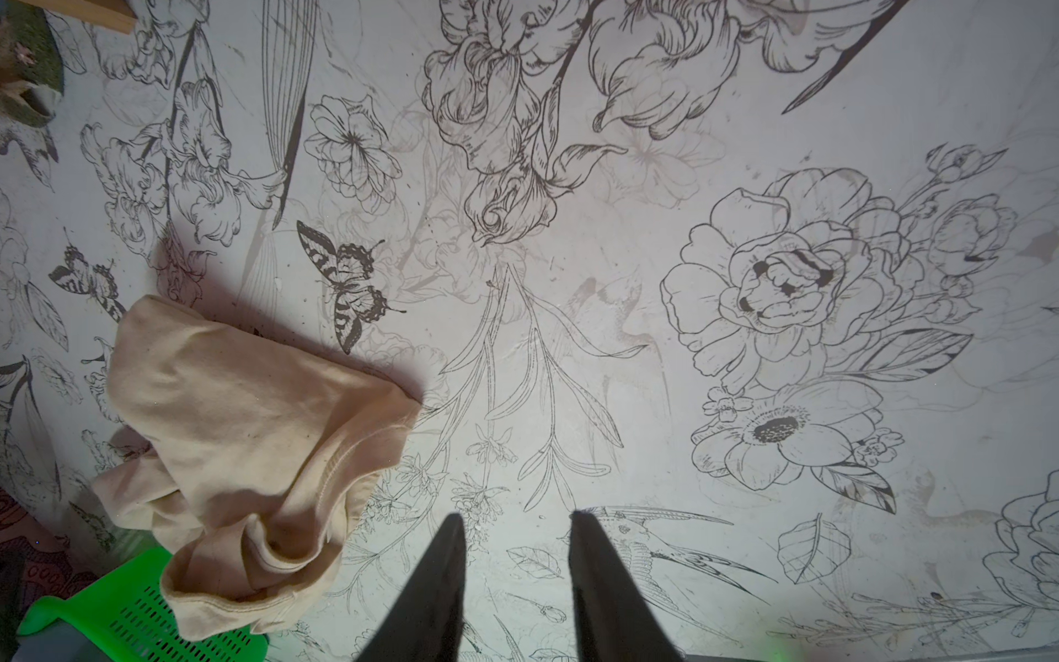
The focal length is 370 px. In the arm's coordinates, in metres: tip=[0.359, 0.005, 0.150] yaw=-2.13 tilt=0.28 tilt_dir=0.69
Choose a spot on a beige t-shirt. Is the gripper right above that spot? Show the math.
Beige t-shirt: at (246, 412)
Where the gripper would land: (586, 326)
Error right in the picture ~ -0.219 m
Error up in the picture ~ -0.064 m
Picture right, in the arm's axes = (cos(yaw), sin(yaw)) = (cos(-2.13), sin(-2.13)) = (-0.531, -0.848)
Picture up, in the arm's axes = (-sin(yaw), cos(yaw)) = (0.848, -0.531)
Move = error right * picture right + error up * picture up = -0.219 * (-0.531, -0.848) + (-0.064) * (0.848, -0.531) = (0.062, 0.220) m
Goal = tip + move = (0.359, 0.005) + (0.062, 0.220) = (0.421, 0.225) m
Length of the move = sqrt(0.062**2 + 0.220**2) = 0.229 m
Lined up (within 0.02 m)? 0.229 >= 0.02, so no
